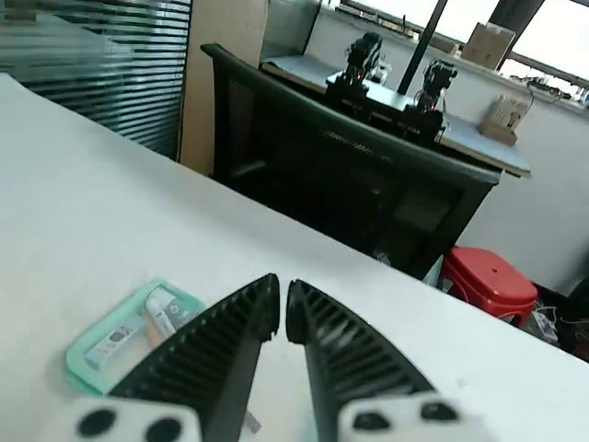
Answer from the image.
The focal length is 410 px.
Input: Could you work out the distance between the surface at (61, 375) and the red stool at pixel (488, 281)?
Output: 1.43 meters
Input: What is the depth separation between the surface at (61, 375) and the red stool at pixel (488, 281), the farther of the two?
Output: 1.15 meters
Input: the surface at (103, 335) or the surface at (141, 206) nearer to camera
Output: The surface at (103, 335)
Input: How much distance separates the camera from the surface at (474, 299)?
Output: 1.48 meters
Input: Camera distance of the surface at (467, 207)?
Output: 0.58 meters
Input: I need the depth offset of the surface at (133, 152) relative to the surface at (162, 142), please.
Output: -0.66 meters
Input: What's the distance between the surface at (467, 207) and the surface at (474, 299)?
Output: 1.02 meters
